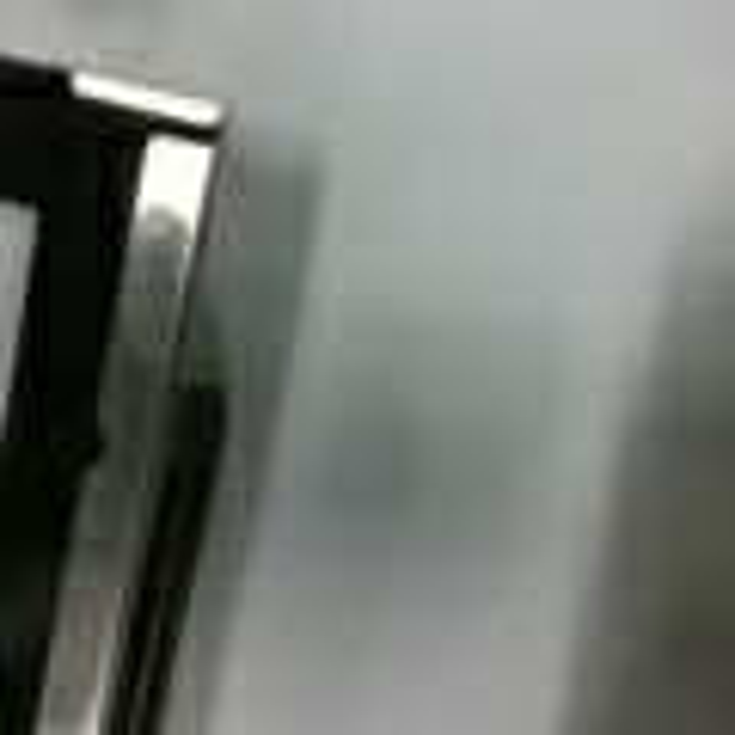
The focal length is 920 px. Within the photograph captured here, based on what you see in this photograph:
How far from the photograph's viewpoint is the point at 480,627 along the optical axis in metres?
0.23

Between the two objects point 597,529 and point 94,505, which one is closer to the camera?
point 94,505

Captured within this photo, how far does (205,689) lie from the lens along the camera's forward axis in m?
0.23

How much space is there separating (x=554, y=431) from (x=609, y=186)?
5.8 centimetres

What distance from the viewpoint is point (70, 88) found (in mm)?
158

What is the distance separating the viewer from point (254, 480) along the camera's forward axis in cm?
22.2

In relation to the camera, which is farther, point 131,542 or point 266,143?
point 266,143

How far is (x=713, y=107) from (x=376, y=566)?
0.13 metres

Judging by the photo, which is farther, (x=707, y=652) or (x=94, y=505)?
(x=707, y=652)

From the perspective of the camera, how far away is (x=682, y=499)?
223 millimetres

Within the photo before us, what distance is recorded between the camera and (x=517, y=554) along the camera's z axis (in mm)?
226

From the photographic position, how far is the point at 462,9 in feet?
0.67

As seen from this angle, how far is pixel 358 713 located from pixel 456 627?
0.109ft

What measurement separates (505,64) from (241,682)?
0.16 metres

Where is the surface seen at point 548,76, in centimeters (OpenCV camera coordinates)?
(3.3, -7.0, 20.6)

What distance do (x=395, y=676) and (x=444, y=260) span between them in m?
0.10

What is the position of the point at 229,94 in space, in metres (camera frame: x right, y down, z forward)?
(-0.037, -0.066, 0.205)

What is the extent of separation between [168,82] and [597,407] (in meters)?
0.12

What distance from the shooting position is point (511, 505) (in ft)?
0.73

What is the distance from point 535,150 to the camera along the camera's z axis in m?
0.21

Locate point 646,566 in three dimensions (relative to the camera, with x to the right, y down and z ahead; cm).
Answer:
(6.0, 4.1, 22.6)
